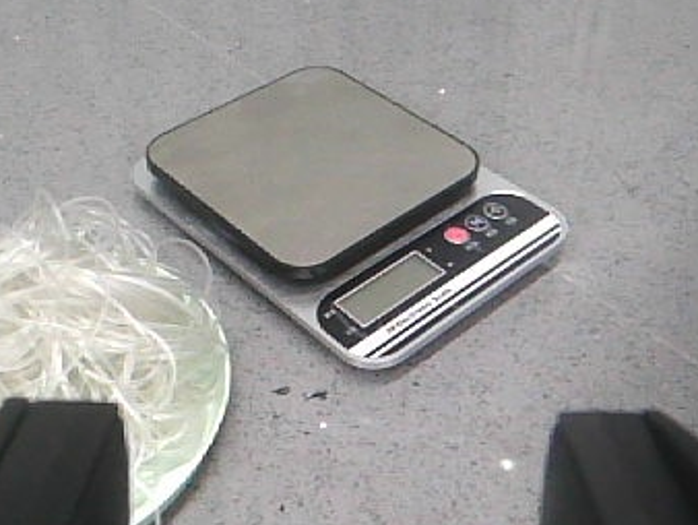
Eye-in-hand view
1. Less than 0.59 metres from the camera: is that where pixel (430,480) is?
yes
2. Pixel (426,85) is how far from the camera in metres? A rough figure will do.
0.65
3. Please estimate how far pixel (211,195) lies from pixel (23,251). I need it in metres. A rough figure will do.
0.13
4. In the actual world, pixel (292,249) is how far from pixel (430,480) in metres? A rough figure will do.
0.13
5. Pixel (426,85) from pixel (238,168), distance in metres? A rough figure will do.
0.18
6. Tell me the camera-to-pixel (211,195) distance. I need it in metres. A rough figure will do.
0.51
